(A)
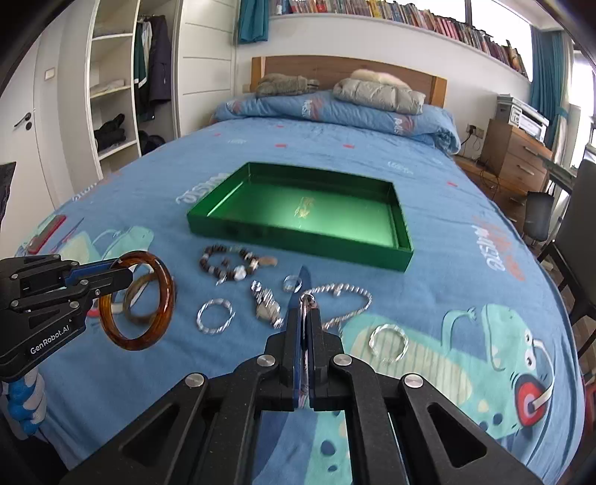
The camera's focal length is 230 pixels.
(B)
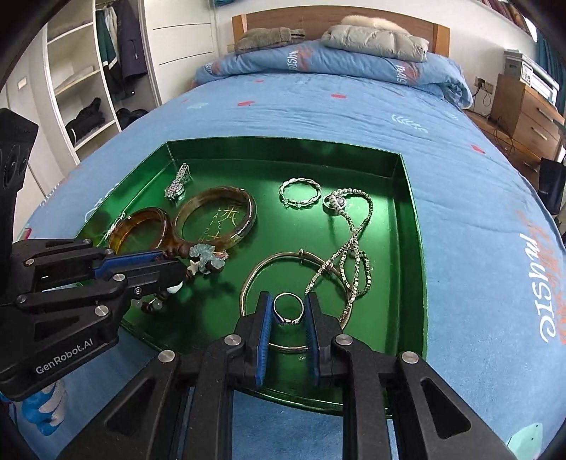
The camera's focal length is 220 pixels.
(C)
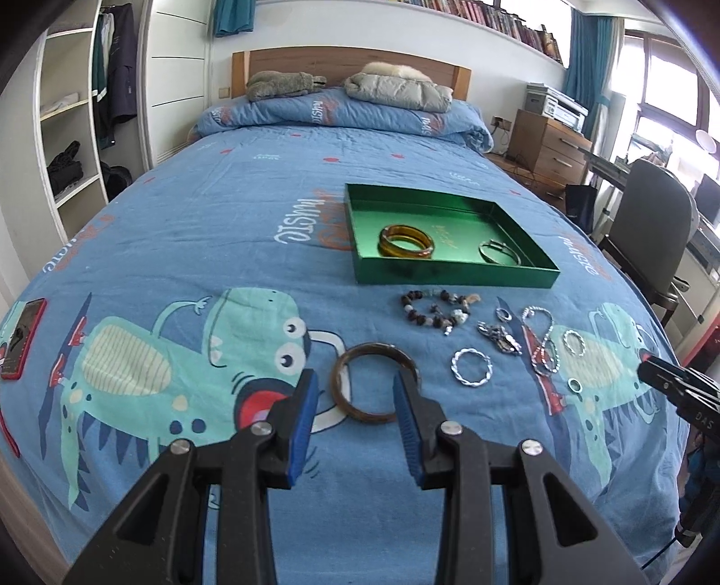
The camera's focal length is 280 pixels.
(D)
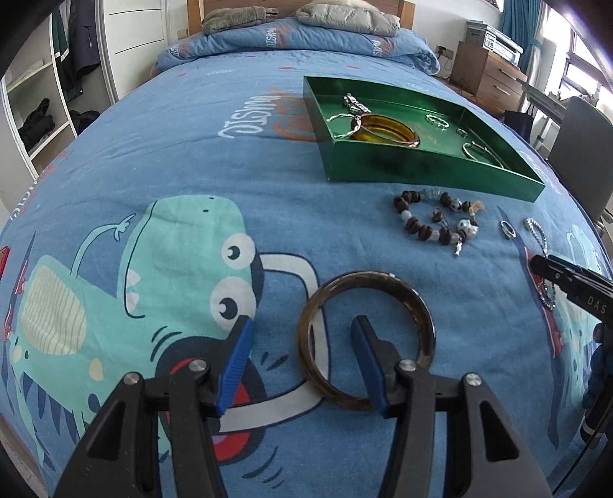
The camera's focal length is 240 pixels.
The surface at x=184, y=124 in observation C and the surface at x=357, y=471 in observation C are 190.1 centimetres apart.
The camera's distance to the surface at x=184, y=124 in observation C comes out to 118.4 centimetres.
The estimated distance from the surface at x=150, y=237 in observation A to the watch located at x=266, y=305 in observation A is 23.4 centimetres.
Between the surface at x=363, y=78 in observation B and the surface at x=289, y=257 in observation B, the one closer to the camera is the surface at x=289, y=257 in observation B.
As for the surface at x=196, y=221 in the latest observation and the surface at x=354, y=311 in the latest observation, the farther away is the surface at x=196, y=221 in the latest observation.
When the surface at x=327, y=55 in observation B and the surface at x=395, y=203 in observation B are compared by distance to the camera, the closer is the surface at x=395, y=203 in observation B.
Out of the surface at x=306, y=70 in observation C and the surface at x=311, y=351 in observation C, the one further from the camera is the surface at x=306, y=70 in observation C.
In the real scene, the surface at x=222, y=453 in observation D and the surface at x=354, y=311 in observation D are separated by 10.5 centimetres, point to point.
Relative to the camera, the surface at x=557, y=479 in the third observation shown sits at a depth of 4.8 centimetres.
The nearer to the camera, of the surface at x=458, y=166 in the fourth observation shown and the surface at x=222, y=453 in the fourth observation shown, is the surface at x=222, y=453 in the fourth observation shown.
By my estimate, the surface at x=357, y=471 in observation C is 17.2 centimetres from the camera.
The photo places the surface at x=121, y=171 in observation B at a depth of 29.3 centimetres.
